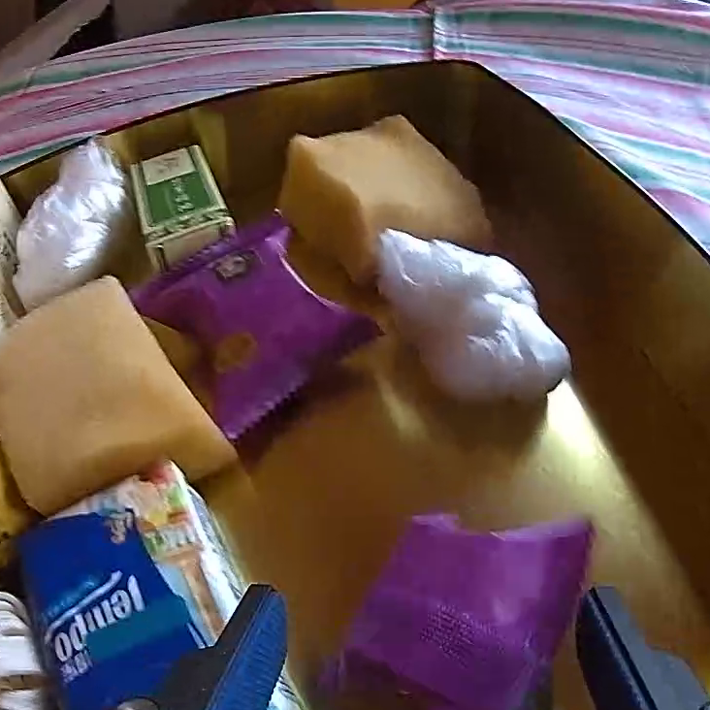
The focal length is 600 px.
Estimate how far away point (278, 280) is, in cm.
16.4
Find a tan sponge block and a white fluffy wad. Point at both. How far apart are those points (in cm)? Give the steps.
Tan sponge block: pixel (386, 197), depth ≈ 19.5 cm
White fluffy wad: pixel (473, 323), depth ≈ 16.6 cm
Difference in the image plane ≈ 5.8 cm
Depth difference = 19.5 - 16.6 = 2.9 cm
Distance = √(difference in the image plane² + depth difference²) = √(5.8² + 2.9²) = 6.5 cm
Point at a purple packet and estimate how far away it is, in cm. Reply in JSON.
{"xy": [464, 633], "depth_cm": 12.0}
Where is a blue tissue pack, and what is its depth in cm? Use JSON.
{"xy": [105, 624], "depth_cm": 11.8}
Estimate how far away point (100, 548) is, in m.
0.127
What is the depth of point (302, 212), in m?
0.207
